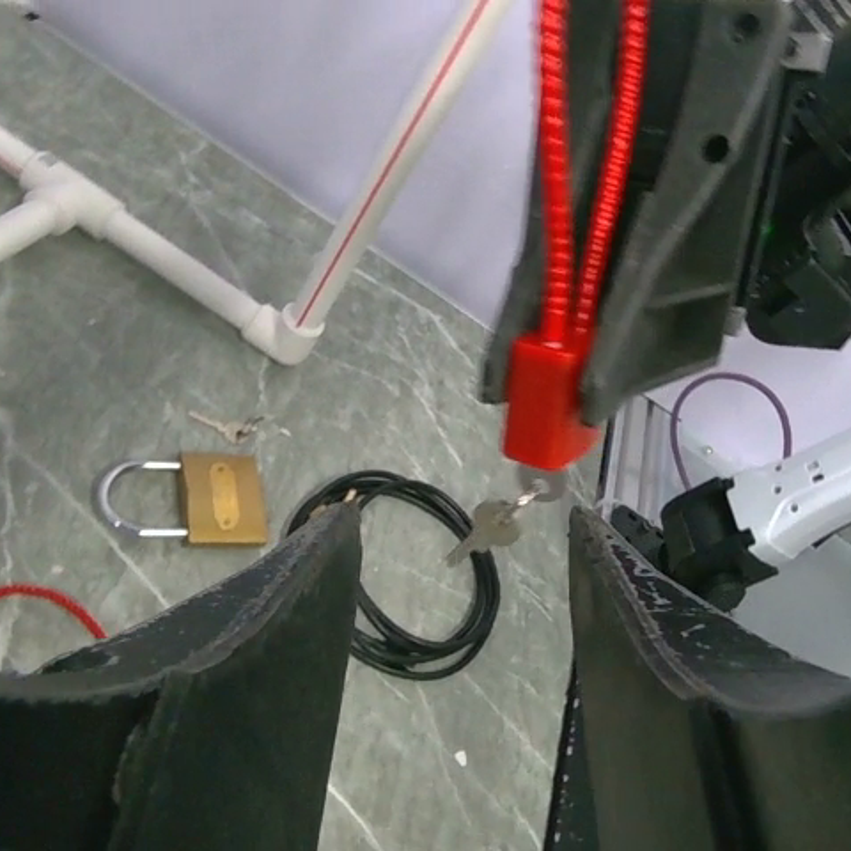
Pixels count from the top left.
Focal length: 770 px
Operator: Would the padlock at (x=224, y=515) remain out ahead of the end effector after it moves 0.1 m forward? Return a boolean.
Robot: True
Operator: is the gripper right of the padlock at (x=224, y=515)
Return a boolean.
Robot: True
